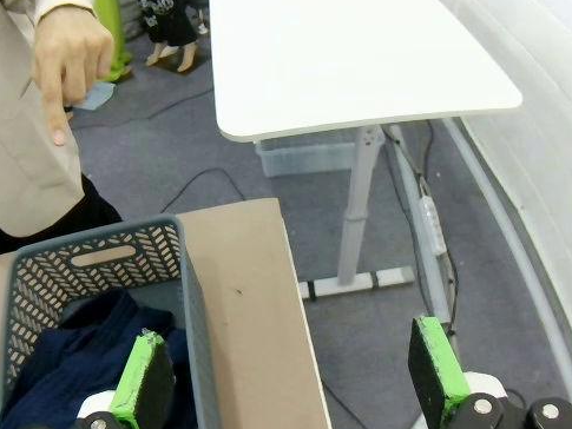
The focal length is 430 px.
Pixel (268, 147) — depth, in cm? Leave out the unit.
177.9
So how far away from us is pixel (72, 237) in this picture, in cm? Leave out the unit.
44.4
Tell me which of pixel (557, 58) and pixel (149, 7) sits nearer to the lens.
pixel (557, 58)
Distance from pixel (283, 262) to pixel (268, 147), in cm? Leave out the unit.
127.3
the depth at pixel (245, 268), in cm? Leave out the unit.
55.0
distance from camera to pixel (184, 202), in cm? Leave out the unit.
177.3
Checking: how far is pixel (283, 262) from my camera right now, in cm? Leave out the unit.
55.3
